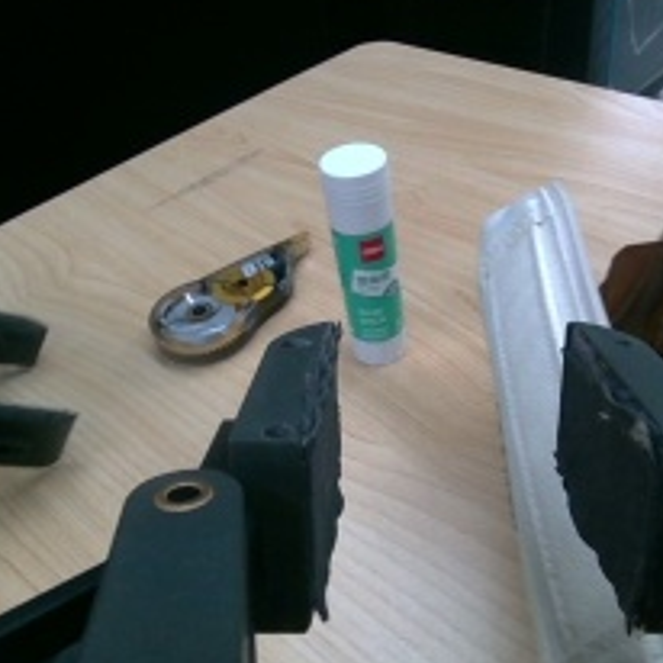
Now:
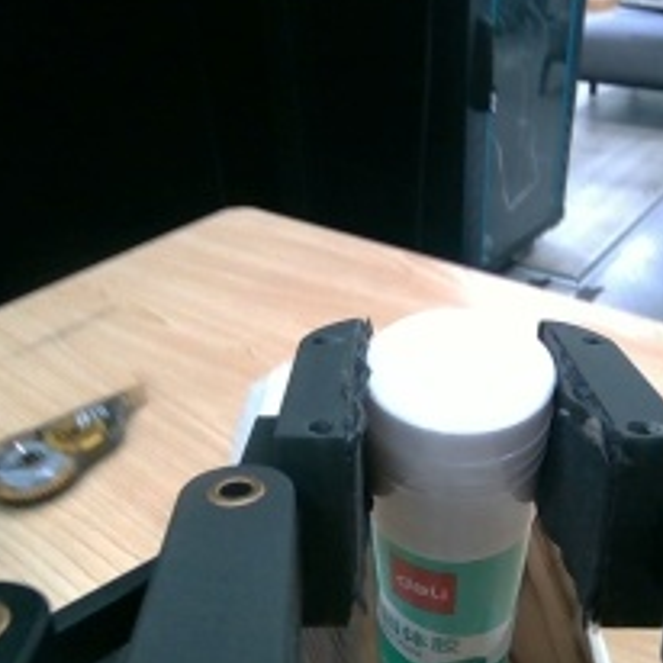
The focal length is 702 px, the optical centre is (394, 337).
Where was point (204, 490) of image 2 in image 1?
on the gripper
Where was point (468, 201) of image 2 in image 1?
[596, 42]
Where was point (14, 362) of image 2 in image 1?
[161, 211]
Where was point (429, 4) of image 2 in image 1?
out of view
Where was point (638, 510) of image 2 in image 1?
on the gripper
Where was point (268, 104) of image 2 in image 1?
out of view
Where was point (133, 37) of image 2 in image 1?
out of view
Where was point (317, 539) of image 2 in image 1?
on the gripper
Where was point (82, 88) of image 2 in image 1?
out of view
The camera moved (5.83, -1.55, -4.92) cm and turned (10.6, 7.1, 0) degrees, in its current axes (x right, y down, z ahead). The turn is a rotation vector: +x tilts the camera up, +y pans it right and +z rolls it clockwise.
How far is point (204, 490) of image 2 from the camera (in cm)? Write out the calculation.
Match in image 1: it moves with the camera, so can't triangulate
Depth ≈ 6.9 cm
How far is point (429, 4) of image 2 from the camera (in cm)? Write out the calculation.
Match in image 1: out of view, so can't triangulate
Depth ≈ 133.7 cm
